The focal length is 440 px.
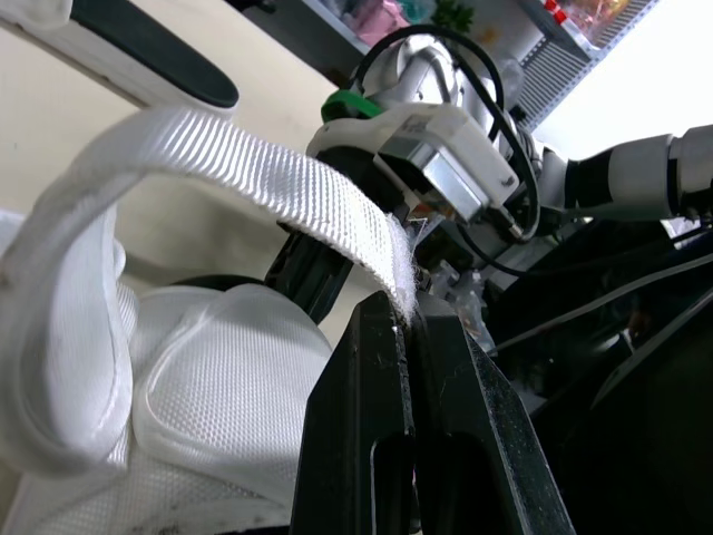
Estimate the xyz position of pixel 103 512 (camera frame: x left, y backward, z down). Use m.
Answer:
(0.052, -0.087, 0.050)

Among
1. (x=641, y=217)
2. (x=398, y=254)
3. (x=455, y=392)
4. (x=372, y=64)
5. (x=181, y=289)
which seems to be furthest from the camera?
(x=641, y=217)

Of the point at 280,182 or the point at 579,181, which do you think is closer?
the point at 280,182

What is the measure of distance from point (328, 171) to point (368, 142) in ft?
0.41

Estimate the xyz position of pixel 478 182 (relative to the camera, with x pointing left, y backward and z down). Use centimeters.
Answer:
(-4.5, -16.2, -3.1)

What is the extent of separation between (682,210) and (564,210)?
8.3 cm

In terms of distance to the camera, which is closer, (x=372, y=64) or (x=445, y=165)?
(x=445, y=165)

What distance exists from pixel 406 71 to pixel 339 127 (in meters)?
0.05

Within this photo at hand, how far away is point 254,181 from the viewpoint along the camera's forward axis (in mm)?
69

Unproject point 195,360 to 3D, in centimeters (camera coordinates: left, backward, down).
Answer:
(4.2, -11.1, 2.4)

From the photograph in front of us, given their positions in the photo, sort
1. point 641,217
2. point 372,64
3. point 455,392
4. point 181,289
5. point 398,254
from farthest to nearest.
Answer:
1. point 641,217
2. point 372,64
3. point 181,289
4. point 398,254
5. point 455,392

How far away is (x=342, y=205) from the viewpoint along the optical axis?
76 millimetres

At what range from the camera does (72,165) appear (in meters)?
0.07

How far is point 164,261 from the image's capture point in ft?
0.73

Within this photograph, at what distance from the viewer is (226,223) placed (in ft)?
0.91

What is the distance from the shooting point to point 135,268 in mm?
207

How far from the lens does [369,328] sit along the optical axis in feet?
0.24

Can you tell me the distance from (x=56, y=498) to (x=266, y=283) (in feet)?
0.42

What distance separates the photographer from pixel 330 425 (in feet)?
0.20

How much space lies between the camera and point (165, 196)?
0.835ft

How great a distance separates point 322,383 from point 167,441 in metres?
0.05

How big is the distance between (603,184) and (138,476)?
14.60 inches

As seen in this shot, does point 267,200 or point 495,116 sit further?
point 495,116
